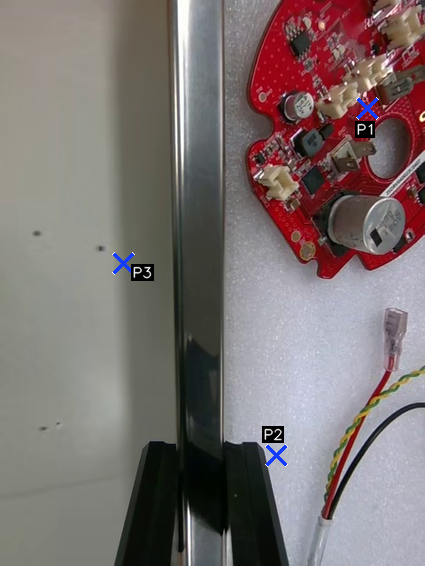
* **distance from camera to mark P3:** 11.3 cm
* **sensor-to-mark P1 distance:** 12.3 cm
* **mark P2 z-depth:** 14.3 cm
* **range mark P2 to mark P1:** 13.8 cm
